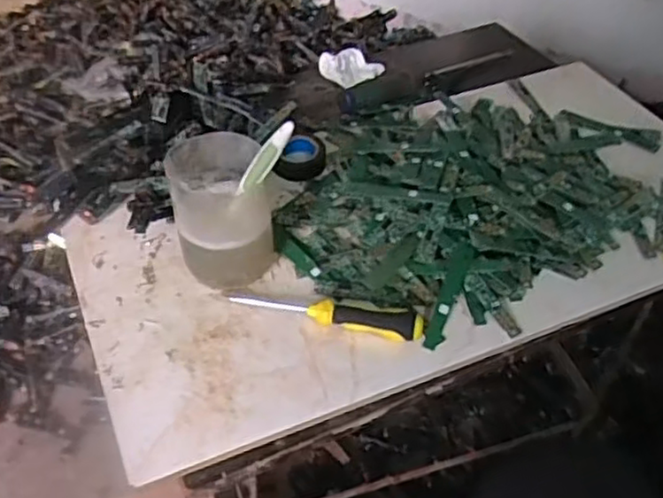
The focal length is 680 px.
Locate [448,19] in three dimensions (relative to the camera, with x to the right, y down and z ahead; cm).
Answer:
(23.3, -46.0, 138.5)

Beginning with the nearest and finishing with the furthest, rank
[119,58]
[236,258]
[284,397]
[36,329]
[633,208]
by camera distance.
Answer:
[284,397], [236,258], [633,208], [36,329], [119,58]

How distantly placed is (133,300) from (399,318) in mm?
203

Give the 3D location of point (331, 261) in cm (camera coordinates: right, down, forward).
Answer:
(0.0, 1.0, 55.3)

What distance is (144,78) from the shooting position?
1.385 m

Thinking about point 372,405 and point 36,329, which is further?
point 36,329

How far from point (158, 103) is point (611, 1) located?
0.926 meters

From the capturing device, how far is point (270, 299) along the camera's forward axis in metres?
0.530

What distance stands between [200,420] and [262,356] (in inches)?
2.62

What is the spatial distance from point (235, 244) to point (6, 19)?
4.089 feet

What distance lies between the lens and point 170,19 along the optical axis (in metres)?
1.480

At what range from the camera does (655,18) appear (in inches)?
47.60

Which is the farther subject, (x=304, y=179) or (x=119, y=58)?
(x=119, y=58)

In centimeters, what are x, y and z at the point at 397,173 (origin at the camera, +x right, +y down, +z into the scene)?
(5.7, -6.5, 59.3)

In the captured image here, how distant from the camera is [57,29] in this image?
1.441m

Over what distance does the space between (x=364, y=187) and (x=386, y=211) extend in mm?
42

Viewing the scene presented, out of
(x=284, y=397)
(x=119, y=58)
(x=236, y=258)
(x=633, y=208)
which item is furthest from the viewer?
(x=119, y=58)

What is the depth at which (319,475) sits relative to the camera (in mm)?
862

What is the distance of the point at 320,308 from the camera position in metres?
0.506

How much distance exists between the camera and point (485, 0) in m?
1.337

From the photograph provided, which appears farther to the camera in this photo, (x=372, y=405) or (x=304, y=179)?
(x=304, y=179)

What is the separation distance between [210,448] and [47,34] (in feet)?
4.177

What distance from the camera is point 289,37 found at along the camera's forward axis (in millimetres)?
1414
